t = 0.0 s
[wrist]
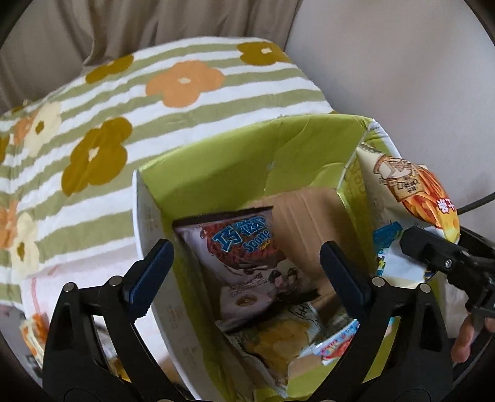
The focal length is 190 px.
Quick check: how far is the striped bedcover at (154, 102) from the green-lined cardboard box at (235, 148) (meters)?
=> 0.551 m
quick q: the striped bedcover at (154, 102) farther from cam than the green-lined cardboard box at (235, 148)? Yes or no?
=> Yes
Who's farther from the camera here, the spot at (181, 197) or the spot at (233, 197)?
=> The spot at (233, 197)
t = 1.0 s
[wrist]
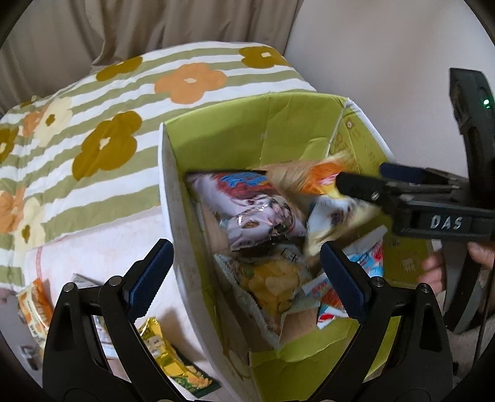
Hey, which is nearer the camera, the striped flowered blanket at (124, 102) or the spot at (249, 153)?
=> The spot at (249, 153)
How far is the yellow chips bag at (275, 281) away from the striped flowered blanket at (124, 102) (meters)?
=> 0.772 m
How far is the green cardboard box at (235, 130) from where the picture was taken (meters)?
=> 0.210 m
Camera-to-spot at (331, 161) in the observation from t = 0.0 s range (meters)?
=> 0.215 m
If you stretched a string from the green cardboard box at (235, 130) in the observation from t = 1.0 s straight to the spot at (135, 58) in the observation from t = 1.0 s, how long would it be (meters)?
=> 0.923 m
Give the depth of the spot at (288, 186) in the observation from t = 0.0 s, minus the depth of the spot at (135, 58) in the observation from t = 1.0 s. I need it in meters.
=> -0.414 m
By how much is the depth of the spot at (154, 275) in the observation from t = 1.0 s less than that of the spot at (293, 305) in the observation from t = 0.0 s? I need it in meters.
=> 0.079 m
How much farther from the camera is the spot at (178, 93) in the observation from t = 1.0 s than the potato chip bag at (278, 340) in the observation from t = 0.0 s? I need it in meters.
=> 0.478 m
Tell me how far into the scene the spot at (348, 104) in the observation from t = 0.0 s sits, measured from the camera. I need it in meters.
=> 0.698 m
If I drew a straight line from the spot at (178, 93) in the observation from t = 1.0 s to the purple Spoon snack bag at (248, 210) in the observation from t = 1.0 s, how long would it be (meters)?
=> 0.627 m
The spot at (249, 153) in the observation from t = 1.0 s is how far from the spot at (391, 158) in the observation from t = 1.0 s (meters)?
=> 0.187 m
